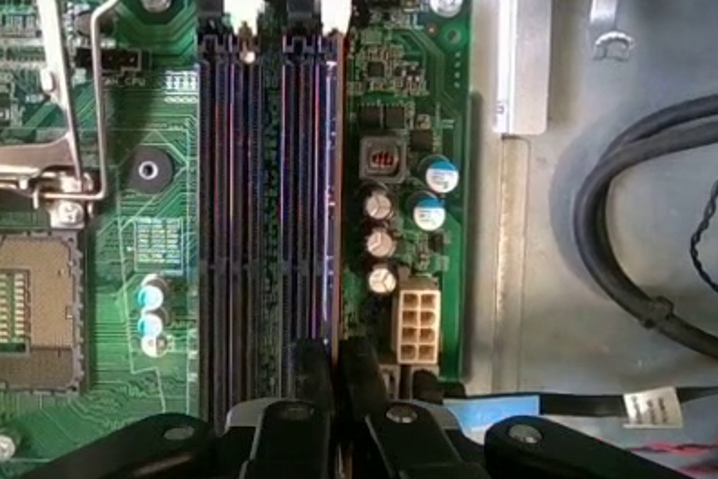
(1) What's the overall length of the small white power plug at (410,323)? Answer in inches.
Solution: 0.9
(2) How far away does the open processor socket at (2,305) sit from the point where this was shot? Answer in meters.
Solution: 0.183
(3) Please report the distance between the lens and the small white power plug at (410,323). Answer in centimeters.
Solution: 17.4
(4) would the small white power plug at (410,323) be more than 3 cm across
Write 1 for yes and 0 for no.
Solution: 0
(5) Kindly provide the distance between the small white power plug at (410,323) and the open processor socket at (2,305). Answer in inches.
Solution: 4.1
